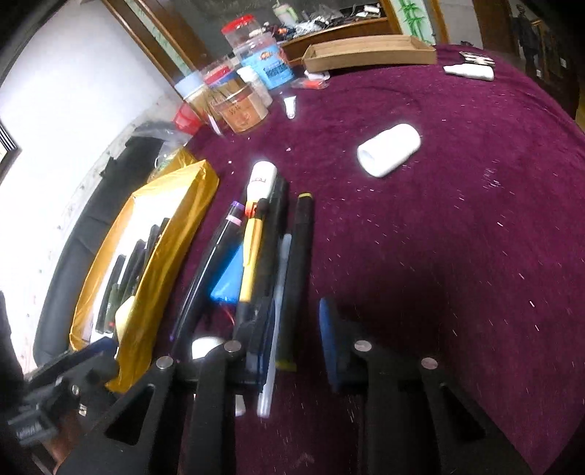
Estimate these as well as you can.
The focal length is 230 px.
**please estimate depth for the spot at pixel 283,251
Tell me briefly.**
18.1 cm or so.

**Tell me how far into the scene the spot at pixel 161,104 sits, measured from the camera. Tell me briefly.**
The camera is 128.0 cm from the spot at pixel 161,104.

**Looking from the camera, how much further away is the spot at pixel 228,148 than the spot at pixel 127,343? Tell me briefly.**
The gap is 21.6 cm.

**depth from camera for the spot at pixel 347,86
Tell me briefly.**
It's 33.4 cm away.

